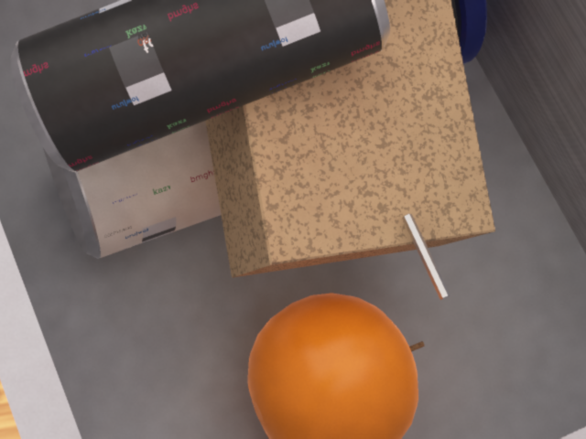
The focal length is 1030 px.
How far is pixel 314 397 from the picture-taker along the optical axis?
41.2 centimetres

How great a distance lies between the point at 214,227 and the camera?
50.9 cm

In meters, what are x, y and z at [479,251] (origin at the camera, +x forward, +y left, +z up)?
(0.525, -0.095, -0.017)

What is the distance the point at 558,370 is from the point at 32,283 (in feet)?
0.847

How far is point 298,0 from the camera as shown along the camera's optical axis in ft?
1.188

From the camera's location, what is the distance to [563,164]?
0.524 m

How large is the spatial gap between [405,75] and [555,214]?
0.162 meters

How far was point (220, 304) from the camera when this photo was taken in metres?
0.495

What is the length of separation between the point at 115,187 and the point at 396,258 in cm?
15.4

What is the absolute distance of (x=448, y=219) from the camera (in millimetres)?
416

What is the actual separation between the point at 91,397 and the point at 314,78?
18.2 cm

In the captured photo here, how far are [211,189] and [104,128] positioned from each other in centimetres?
9.5

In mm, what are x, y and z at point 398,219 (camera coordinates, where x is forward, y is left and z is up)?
(407, -42, 0)

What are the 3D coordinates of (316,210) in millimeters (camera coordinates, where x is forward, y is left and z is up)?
(395, -9, 3)

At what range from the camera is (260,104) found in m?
0.393

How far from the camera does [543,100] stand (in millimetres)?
521

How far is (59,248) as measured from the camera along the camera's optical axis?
0.493 meters

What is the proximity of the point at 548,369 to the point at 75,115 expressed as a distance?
27.1cm

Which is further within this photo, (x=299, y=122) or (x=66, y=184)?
(x=66, y=184)

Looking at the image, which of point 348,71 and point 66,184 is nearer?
point 348,71
